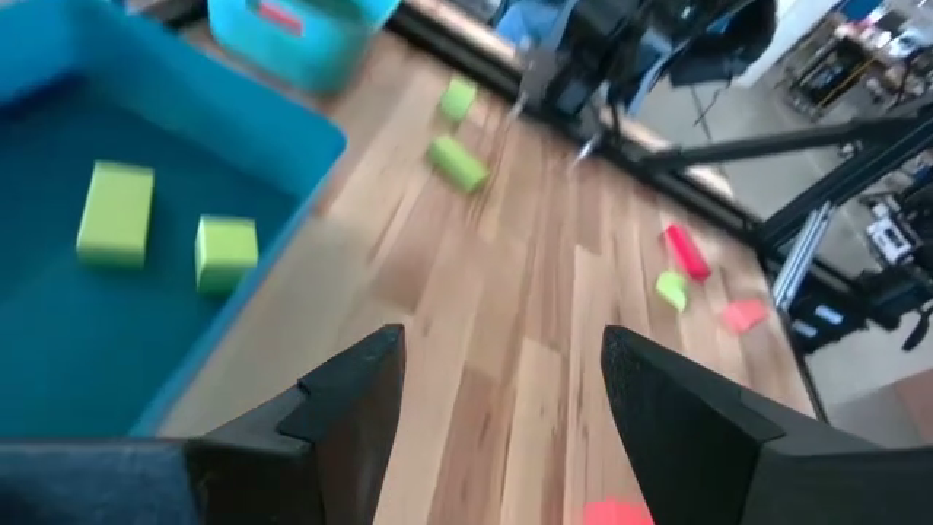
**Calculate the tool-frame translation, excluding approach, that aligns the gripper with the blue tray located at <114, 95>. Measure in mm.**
Left by 255 millimeters; up by 57 millimeters

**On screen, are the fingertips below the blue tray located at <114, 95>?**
Yes

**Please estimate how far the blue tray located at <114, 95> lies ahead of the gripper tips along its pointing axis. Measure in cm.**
Approximately 24.5 centimeters

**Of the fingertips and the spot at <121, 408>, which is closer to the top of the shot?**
The fingertips

